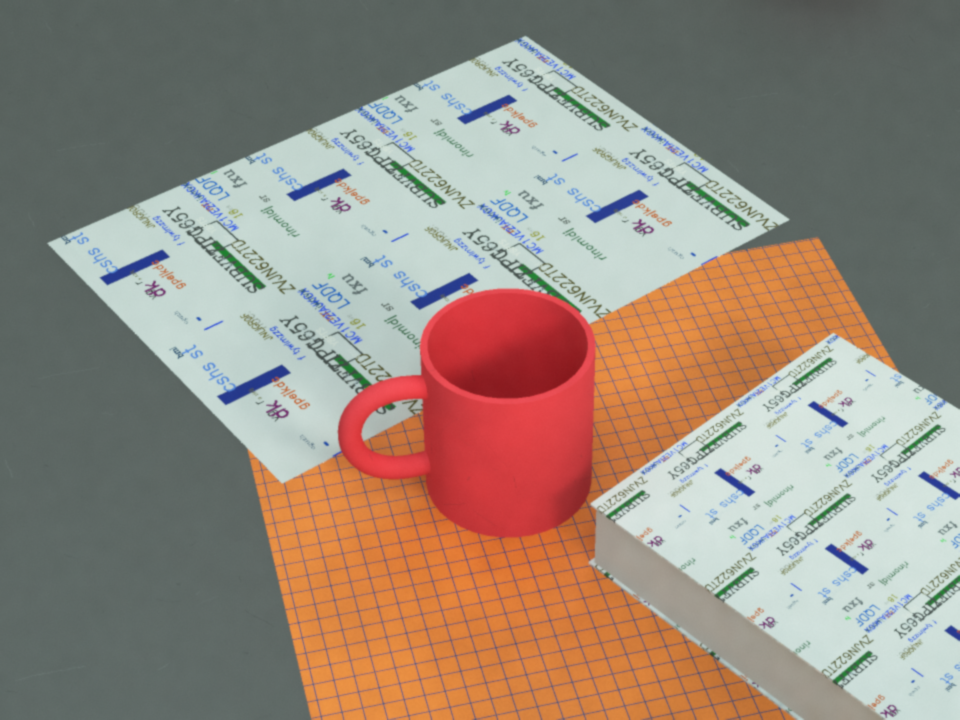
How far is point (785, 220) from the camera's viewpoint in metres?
1.018

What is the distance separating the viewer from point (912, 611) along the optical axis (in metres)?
0.782

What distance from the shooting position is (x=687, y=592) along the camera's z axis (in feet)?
2.647

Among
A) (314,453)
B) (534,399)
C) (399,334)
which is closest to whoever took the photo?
(534,399)

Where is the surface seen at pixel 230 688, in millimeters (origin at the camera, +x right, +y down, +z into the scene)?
(-97, 127, 804)

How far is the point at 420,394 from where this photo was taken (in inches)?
32.94

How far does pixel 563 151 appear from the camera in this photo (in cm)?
106.4

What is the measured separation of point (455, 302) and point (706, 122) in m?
0.277

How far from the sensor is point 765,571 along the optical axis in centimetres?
79.8

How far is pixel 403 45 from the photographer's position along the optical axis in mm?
1141

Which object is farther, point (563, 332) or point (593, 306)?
point (593, 306)

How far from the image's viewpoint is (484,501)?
85.0 centimetres

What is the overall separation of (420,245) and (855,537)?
292mm

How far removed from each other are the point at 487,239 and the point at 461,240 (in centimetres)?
1.3

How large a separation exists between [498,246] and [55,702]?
32.8 centimetres

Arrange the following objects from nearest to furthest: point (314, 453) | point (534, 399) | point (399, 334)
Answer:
point (534, 399), point (314, 453), point (399, 334)

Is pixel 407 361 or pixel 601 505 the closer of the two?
pixel 601 505

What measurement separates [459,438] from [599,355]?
134 mm

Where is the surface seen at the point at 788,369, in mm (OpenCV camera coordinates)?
(132, 4, 885)

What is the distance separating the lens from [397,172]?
1.053 metres

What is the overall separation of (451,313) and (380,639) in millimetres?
138

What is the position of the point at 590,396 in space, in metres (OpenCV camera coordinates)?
(0.045, 0.015, 0.841)
